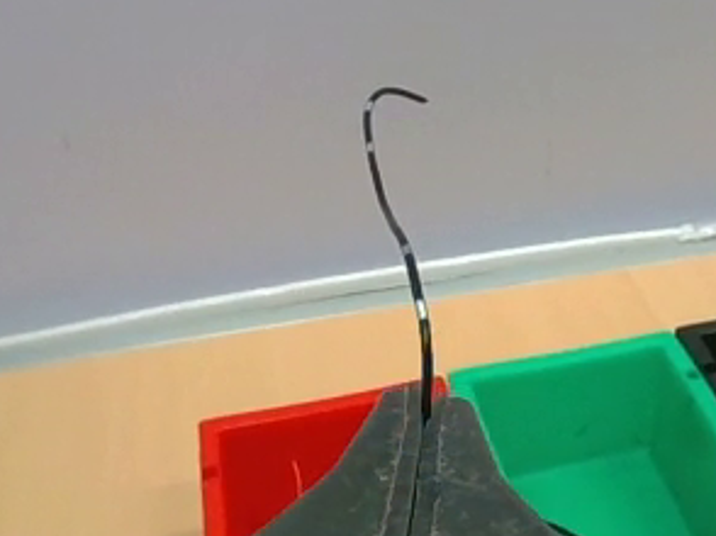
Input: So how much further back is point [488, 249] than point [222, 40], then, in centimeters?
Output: Something like 11.3 cm.
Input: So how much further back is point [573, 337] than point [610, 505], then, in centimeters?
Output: Something like 11.3 cm.
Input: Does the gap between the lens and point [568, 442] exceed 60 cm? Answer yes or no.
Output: no
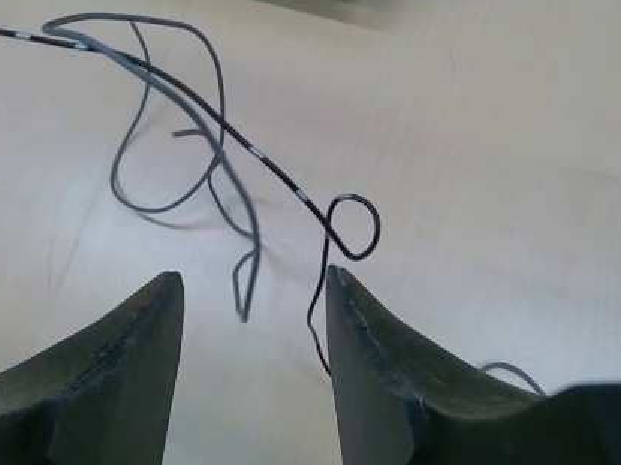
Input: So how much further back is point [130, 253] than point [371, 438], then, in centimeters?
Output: Something like 17.4 cm.
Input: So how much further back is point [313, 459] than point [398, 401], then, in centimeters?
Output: Something like 16.1 cm.
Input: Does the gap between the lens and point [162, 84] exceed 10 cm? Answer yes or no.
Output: yes
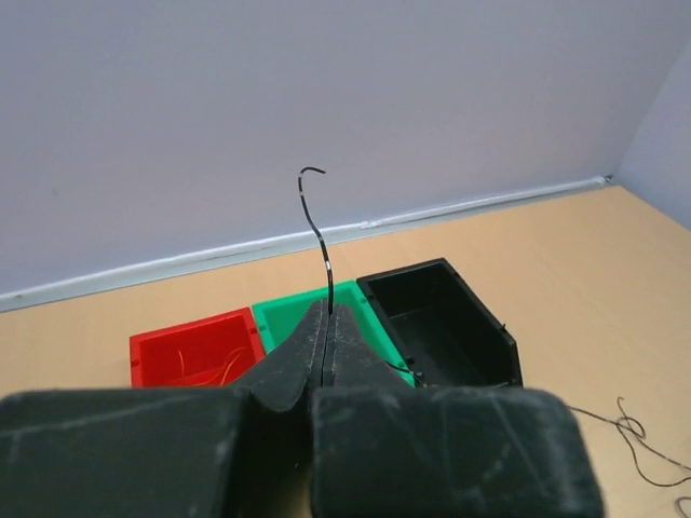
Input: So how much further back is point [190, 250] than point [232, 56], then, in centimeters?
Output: Something like 15.4 cm.
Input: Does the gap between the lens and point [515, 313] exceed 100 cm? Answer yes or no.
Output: no
